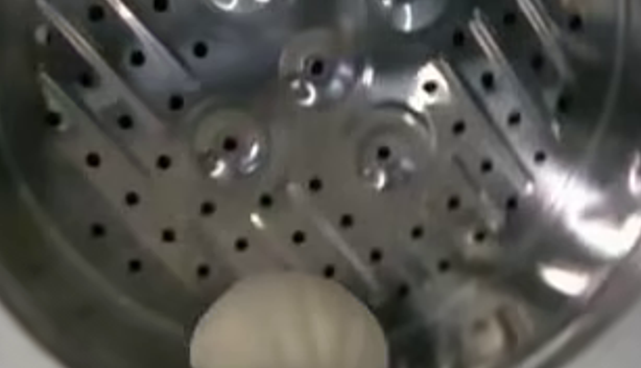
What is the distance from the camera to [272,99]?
0.298 metres

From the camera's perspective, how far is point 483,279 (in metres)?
0.327

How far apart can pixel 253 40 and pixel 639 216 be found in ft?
0.582

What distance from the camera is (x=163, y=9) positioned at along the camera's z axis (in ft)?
0.925

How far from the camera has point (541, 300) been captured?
11.93 inches

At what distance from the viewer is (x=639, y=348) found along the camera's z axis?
0.565 m

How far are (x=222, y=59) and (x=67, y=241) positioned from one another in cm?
10.2

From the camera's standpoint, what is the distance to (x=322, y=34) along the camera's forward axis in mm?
295

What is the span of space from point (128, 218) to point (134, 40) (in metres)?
0.076

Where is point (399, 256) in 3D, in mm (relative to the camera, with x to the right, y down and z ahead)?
(36, 34, 325)

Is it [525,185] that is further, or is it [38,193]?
[525,185]

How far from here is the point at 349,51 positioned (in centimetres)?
29.9

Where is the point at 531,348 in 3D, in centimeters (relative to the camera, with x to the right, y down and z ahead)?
(8.6, 6.8, 28.5)

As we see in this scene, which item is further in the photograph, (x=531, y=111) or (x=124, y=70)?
(x=531, y=111)

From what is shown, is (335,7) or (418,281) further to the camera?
(418,281)

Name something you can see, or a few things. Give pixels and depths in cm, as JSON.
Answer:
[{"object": "perforated floor", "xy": [337, 76], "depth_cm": 30.1}]

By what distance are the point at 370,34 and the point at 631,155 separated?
124 millimetres

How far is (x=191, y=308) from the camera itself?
0.312 m
